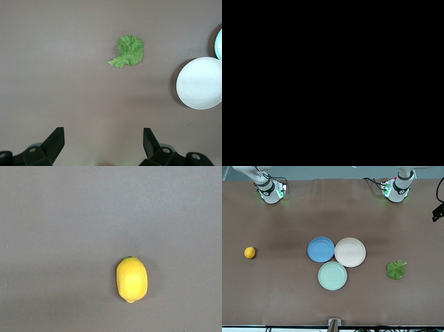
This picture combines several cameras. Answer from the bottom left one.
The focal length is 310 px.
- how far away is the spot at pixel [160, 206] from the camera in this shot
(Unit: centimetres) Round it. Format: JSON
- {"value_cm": 64}
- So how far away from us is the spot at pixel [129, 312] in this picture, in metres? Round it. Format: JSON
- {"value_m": 0.66}
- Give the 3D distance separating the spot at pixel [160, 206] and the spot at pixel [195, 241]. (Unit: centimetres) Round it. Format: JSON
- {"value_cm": 10}
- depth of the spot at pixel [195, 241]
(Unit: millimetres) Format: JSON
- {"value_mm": 647}
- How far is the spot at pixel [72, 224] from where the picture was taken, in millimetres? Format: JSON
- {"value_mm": 639}
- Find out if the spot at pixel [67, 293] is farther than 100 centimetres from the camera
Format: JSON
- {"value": false}
